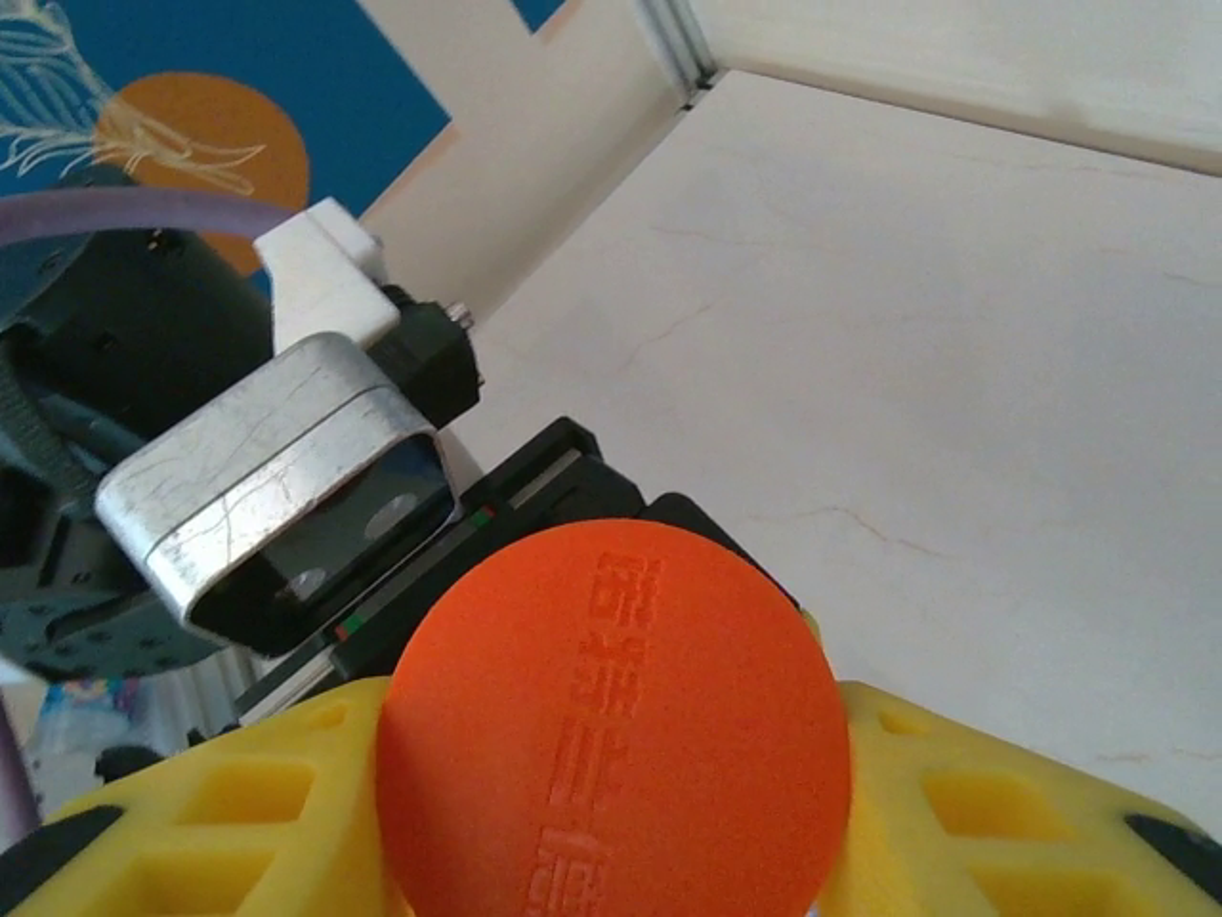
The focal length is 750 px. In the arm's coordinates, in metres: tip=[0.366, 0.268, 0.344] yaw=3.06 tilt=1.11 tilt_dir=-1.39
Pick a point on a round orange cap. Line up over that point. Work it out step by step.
Round orange cap: at (611, 736)
Where the gripper would land: (618, 726)
Error right in the image ≈ 0.010 m
Error up in the image ≈ -0.006 m
Image right, in the arm's axes = (cos(yaw), sin(yaw)) = (cos(3.06), sin(3.06)) = (-0.997, 0.082)
Image up, in the arm's axes = (-sin(yaw), cos(yaw)) = (-0.082, -0.997)
Move = error right × image right + error up × image up = 0.010 × (-0.997, 0.082) + (-0.006) × (-0.082, -0.997) = (-0.009, 0.007) m
Goal = tip + move = (0.366, 0.268) + (-0.009, 0.007) = (0.357, 0.275) m
Distance to move = √((-0.009)² + 0.007²) = 0.011 m
Lined up before the move (within 0.02 m)? 0.011 < 0.02, so yes
